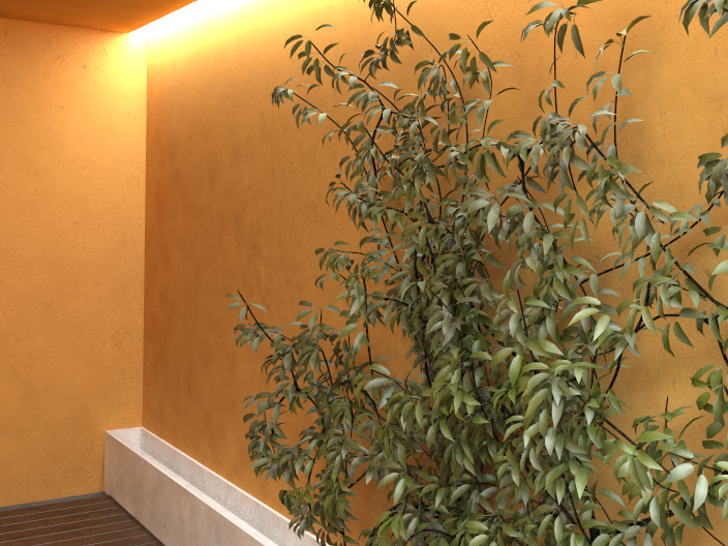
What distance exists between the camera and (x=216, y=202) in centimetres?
508

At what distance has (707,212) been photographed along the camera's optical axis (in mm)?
2187

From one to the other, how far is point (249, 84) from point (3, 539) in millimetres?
2863

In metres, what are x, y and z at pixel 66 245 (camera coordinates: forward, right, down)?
(5.84, -1.89, -0.18)

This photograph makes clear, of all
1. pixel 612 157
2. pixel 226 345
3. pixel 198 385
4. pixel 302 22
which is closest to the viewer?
pixel 612 157

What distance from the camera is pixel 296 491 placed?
3391mm

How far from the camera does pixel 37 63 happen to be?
5657 mm

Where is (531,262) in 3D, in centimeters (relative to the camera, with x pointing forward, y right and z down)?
(216, 39, -3)

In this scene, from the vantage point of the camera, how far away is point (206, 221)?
521 centimetres

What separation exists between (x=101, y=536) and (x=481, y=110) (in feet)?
12.2

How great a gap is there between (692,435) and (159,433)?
4.13 m

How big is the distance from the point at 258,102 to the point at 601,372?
2.56 m

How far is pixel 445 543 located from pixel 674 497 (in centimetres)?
75

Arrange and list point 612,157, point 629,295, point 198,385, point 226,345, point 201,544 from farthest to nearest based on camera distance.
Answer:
point 198,385 > point 226,345 > point 201,544 > point 629,295 > point 612,157

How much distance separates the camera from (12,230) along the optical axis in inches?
223

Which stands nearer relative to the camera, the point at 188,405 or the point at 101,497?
the point at 188,405

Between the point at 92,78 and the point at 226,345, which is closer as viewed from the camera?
the point at 226,345

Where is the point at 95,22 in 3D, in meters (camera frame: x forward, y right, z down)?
(5.60, -1.65, -1.54)

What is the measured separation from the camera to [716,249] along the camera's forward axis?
7.17 feet

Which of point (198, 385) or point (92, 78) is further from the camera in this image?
point (92, 78)

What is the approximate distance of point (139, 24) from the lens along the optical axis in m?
5.64

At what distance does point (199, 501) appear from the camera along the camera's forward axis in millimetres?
4703

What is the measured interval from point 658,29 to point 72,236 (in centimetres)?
431
